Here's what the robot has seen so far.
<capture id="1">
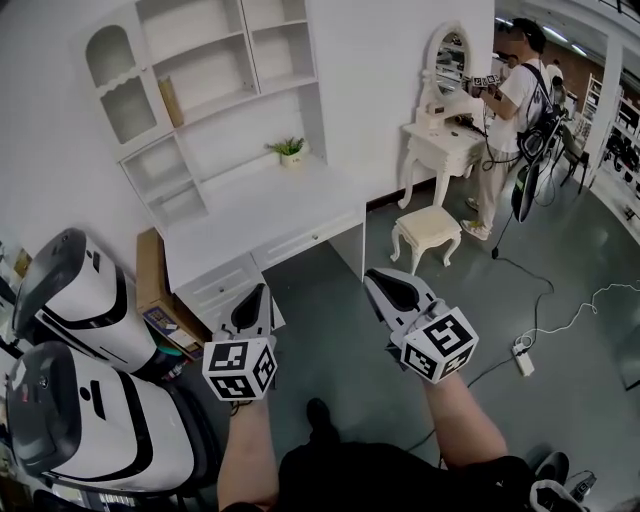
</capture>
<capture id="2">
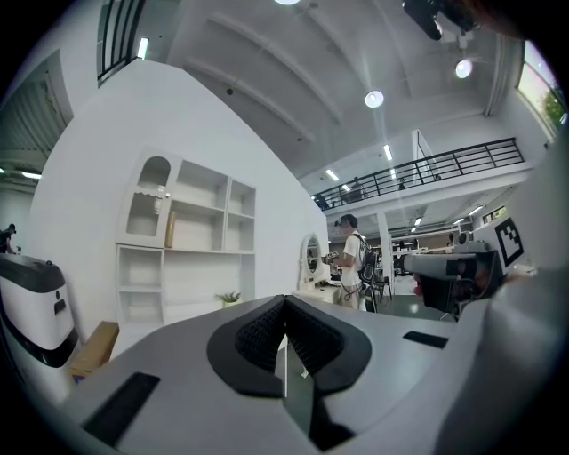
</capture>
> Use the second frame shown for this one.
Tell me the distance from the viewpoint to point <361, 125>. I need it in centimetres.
About 292 centimeters
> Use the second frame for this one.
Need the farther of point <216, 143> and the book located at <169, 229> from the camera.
Point <216, 143>
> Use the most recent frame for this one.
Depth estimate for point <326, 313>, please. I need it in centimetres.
About 7 centimeters
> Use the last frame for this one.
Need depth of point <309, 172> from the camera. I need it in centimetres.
About 449 centimeters
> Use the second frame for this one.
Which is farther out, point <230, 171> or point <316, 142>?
Point <316, 142>
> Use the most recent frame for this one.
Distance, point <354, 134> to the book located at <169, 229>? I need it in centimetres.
About 470 centimeters
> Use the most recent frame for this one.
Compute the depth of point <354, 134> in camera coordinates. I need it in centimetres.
About 324 centimeters
